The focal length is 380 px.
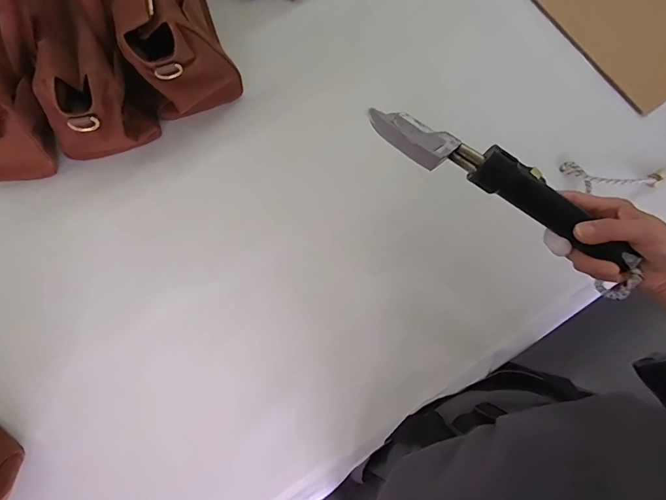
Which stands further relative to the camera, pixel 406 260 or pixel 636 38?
pixel 636 38

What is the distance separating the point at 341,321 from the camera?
0.536m

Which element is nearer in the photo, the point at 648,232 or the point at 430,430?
the point at 648,232

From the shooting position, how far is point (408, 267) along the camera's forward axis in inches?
21.01

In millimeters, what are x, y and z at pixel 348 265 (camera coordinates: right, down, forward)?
(20, 22, 541)

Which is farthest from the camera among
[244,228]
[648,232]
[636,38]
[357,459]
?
[636,38]

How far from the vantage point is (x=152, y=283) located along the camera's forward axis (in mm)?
462

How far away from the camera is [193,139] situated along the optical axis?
515 millimetres

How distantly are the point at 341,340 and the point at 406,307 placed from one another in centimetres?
10.0

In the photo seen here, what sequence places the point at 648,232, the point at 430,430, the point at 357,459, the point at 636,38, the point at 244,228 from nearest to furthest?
the point at 648,232 → the point at 430,430 → the point at 357,459 → the point at 244,228 → the point at 636,38

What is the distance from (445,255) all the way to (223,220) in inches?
11.79

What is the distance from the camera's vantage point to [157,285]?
1.526ft

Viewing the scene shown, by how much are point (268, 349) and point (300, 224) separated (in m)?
0.175

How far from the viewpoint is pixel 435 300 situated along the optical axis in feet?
1.731

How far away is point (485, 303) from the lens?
20.18 inches

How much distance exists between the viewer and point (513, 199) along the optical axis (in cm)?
38.3

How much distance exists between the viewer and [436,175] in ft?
1.639

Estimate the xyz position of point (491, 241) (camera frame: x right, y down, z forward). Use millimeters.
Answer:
(197, -11, 504)

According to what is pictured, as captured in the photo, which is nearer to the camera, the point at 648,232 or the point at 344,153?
the point at 648,232

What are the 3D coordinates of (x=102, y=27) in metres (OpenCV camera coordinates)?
(-0.241, -0.231, 0.379)

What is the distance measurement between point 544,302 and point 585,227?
16.0 centimetres

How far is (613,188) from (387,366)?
1.229 feet

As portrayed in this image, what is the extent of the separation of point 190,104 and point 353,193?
239 mm
